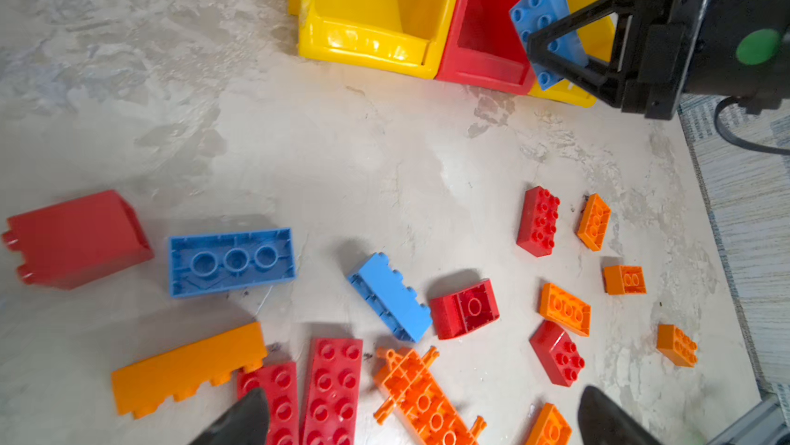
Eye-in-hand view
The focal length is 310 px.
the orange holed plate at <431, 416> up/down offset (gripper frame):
12.4 centimeters down
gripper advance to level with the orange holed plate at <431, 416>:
7.5 centimeters
